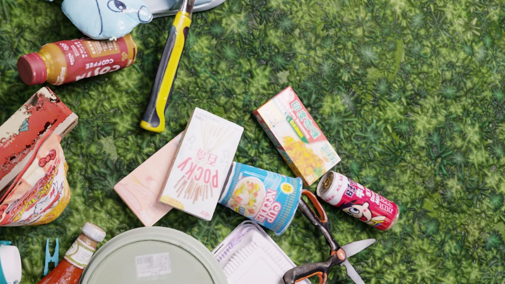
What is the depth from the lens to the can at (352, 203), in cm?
77.5
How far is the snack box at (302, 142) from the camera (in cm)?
77.4
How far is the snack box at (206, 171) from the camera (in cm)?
70.3
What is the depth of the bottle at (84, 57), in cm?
65.1
